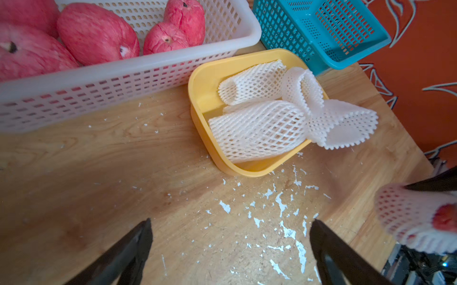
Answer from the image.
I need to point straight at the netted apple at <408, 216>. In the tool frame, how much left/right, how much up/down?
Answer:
It's 21.3 cm to the right and 7.9 cm down in the gripper's frame.
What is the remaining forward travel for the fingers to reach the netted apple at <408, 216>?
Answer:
The netted apple at <408, 216>: 6.9 cm.
